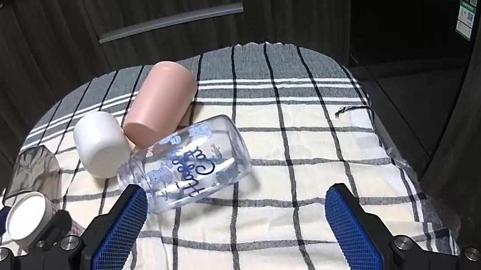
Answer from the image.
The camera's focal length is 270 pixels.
Operator: Which side of the photo, bottom or top, should a crop start from so that the white cup at column 104, row 147 disappears before the pink cup at column 160, row 106?
[A] top
[B] bottom
Robot: [B] bottom
Operator: If the image were displayed upside down on a monitor, which of the pink cup at column 160, row 106 or the white cup at column 104, row 147 would a viewer see further up the screen?
[A] the pink cup
[B] the white cup
Robot: [B] the white cup
